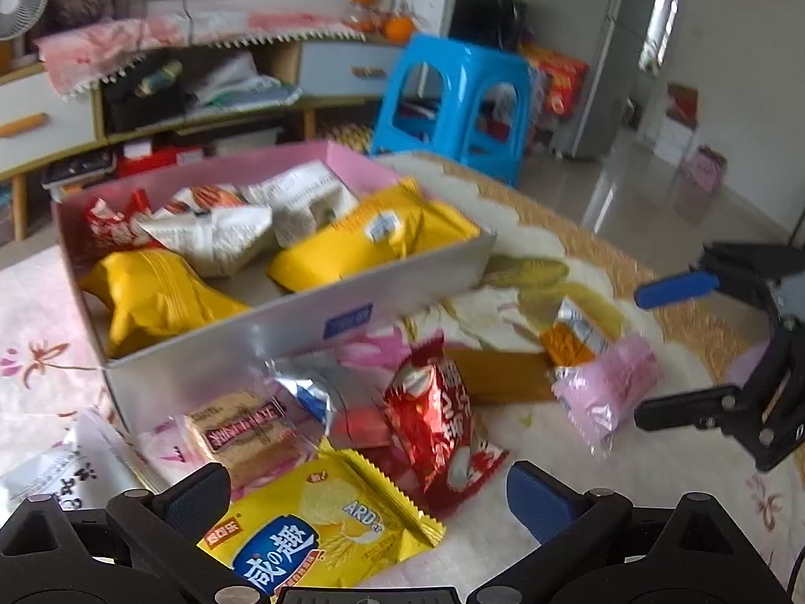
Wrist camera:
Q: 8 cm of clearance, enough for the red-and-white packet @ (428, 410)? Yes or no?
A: Yes
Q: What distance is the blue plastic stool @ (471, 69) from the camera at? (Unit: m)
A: 0.903 m
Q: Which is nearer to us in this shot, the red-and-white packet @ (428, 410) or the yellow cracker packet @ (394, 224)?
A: The red-and-white packet
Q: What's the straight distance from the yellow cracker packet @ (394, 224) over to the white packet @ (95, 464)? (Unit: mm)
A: 201 mm
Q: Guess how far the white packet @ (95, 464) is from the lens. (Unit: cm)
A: 15.9 cm
